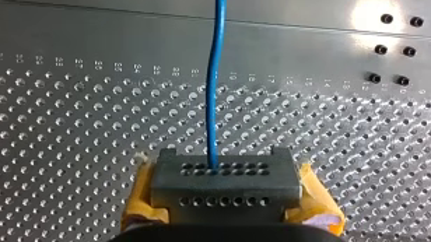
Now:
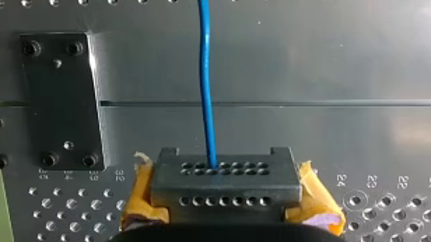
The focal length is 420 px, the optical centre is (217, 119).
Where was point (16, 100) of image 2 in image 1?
out of view
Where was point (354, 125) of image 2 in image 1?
[145, 29]
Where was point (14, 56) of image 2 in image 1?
out of view
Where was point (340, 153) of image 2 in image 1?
[136, 48]
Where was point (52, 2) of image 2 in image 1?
out of view
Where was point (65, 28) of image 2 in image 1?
out of view
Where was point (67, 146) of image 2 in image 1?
out of view
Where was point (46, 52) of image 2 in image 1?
out of view
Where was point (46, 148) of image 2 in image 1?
out of view
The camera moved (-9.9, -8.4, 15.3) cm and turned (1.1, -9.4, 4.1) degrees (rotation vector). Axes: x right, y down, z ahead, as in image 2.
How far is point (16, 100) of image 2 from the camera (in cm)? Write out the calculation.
Match in image 1: out of view, so can't triangulate
Depth by eye: about 30.5 cm
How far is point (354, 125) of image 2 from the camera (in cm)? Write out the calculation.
Match in image 1: (145, 29)
Lens distortion: small
Without the rotation = (145, 29) rotated by (-1.1, 9.4, -4.1) degrees = (209, 42)
Parallax in x = 209 - 354 = -145 px
Pixels from centre = 209 - 217 = -8 px
Depth = (focal length * move right - pixels from centre * move ahead) / parallax = (420 * (-9.9) - (-8) * 15.3) / (-145) = (-4158 - (-122.4)) / (-145) = -4035.6 / (-145) = 27.8 cm
